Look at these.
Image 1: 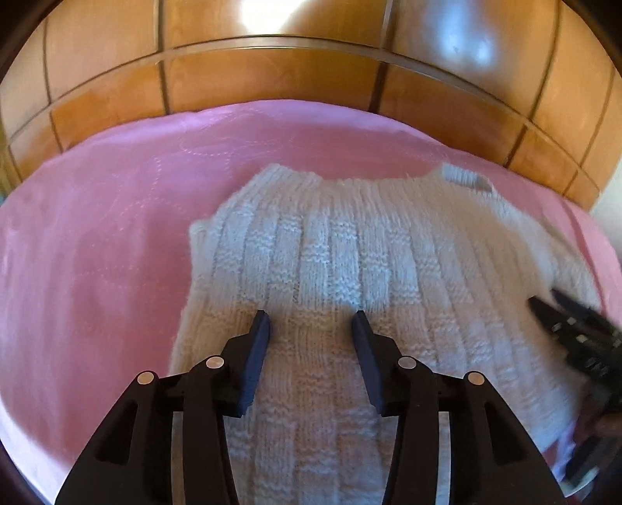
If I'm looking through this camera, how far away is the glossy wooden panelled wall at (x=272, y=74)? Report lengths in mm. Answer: 296 mm
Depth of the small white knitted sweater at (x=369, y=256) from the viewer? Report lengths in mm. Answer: 128 mm
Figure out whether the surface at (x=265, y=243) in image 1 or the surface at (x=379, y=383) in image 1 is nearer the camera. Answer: the surface at (x=379, y=383) in image 1
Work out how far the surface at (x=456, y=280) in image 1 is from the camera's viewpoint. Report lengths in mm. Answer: 123 mm
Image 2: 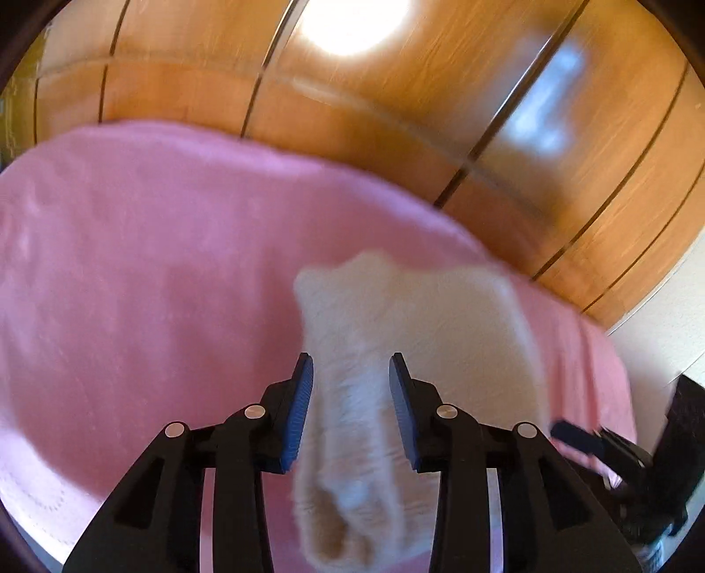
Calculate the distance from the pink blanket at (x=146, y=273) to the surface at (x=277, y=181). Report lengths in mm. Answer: 219 mm
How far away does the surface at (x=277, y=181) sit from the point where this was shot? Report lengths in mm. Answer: 338 mm
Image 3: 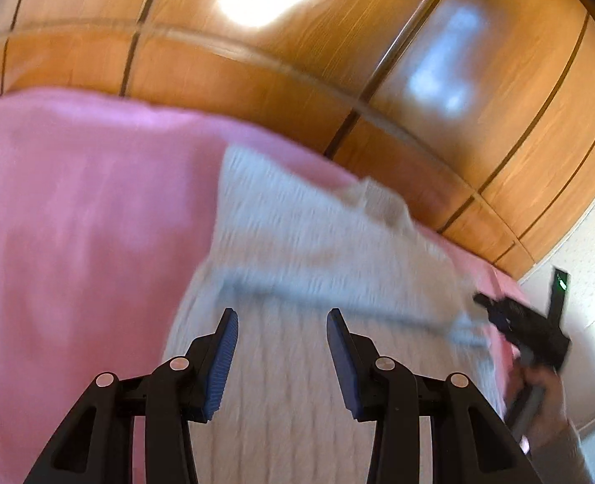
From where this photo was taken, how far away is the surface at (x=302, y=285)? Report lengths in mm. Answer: 194 mm
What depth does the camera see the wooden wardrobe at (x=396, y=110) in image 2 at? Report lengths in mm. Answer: 367 mm
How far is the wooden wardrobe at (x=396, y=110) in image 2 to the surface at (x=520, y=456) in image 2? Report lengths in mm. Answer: 466 mm
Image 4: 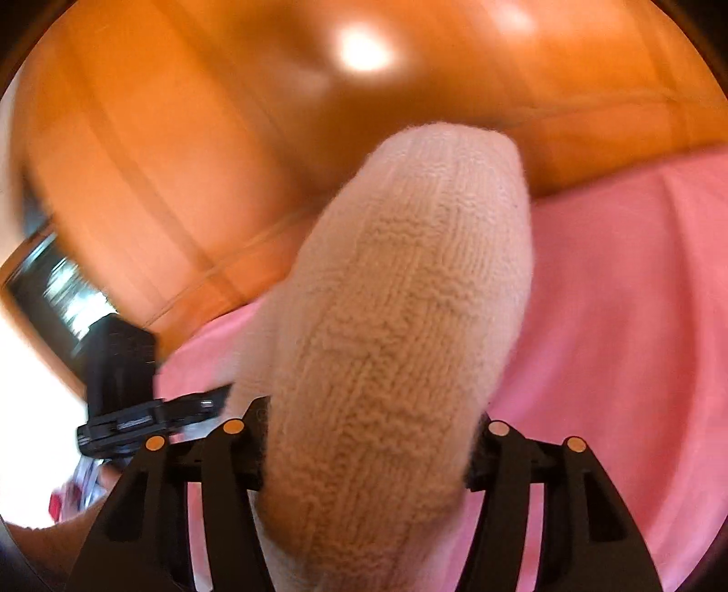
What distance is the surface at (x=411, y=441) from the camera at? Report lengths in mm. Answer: 68 mm
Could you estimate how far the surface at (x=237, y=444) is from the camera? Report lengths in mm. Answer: 74 mm
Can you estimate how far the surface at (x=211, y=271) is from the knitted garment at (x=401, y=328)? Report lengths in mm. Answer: 670 mm
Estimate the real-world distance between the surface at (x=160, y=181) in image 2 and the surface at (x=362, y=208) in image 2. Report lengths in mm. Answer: 286 mm
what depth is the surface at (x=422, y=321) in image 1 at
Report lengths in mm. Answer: 108 mm
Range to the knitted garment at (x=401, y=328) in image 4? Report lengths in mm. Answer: 78 mm
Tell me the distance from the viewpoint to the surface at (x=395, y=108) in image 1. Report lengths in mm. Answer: 339 mm
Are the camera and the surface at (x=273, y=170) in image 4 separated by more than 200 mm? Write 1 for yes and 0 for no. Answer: 1
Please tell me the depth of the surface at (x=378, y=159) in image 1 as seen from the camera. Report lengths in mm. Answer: 254 mm
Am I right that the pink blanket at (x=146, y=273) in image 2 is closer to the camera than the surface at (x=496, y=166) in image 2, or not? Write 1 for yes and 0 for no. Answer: 1
